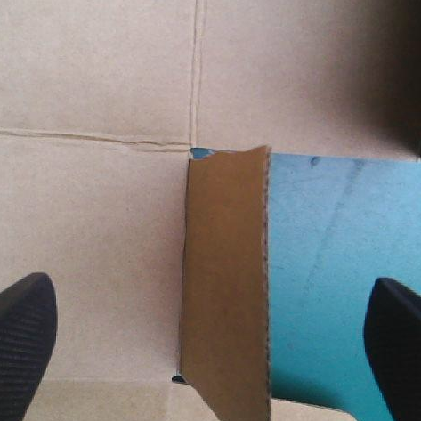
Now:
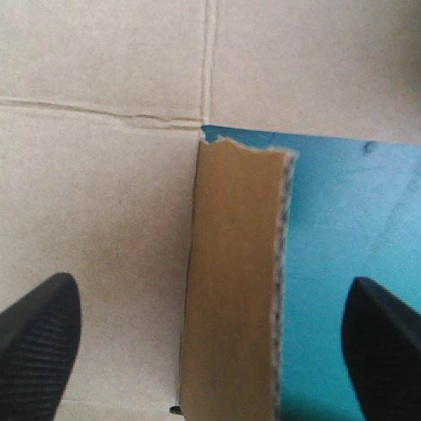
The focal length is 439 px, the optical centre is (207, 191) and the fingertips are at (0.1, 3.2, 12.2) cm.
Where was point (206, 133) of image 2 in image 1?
[193, 154]
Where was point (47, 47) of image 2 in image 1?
[71, 92]
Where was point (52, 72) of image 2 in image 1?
[74, 110]
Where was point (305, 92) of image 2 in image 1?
[266, 121]
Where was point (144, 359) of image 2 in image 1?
[150, 337]
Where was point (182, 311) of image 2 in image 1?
[179, 295]
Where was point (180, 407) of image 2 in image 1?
[181, 376]
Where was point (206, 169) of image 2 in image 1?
[196, 178]
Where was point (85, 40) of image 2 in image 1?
[101, 86]
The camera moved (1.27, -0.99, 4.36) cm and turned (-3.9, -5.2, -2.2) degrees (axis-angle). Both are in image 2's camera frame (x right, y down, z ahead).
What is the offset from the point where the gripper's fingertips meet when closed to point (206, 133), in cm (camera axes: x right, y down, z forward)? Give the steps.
In image 1: (193, 154)
Lens distortion: small
With the camera's turn undone = (193, 154) rotated by (3.9, 5.2, 2.2) degrees = (235, 124)
Disparity in x = 235 - 206 = 29 px
Pixels from centre = 235 - 207 = 28 px
Depth = (focal length * move right - pixels from centre * move ahead) / disparity = (439 * 1.27 - 28 * 4.36) / 29 = (557.53 - 122.08) / 29 = 435.45 / 29 = 15.0 cm
Right of the camera = (x - centre x) * depth / focal length = (206 - 207) * 15.0 / 439 = 0.0 cm
Down from the camera = (y - centre y) * depth / focal length = (133 - 191) * 15.0 / 439 = -2.0 cm
Offset = (right, down, depth) - fingertips = (0.0, -2.0, 15.0) - (0.1, 3.2, 12.2) = (-0.1, -5.2, 2.8) cm
Would the fingertips close on that exact spot? no
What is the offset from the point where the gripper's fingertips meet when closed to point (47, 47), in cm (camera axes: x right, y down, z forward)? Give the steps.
In image 1: (71, 92)
Lens distortion: small
With the camera's turn undone = (71, 92) rotated by (3.9, 5.2, 2.2) degrees = (116, 58)
Disparity in x = 116 - 47 = 69 px
Pixels from centre = 116 - 207 = -91 px
Depth = (focal length * move right - pixels from centre * move ahead) / disparity = (439 * 1.27 - (-91) * 4.36) / 69 = (557.53 - (-396.76)) / 69 = 954.29 / 69 = 13.8 cm
Right of the camera = (x - centre x) * depth / focal length = (47 - 207) * 13.8 / 439 = -5.0 cm
Down from the camera = (y - centre y) * depth / focal length = (47 - 191) * 13.8 / 439 = -4.5 cm
Offset = (right, down, depth) - fingertips = (-5.0, -4.5, 13.8) - (0.1, 3.2, 12.2) = (-5.1, -7.7, 1.6) cm
Would the fingertips close on that exact spot? no
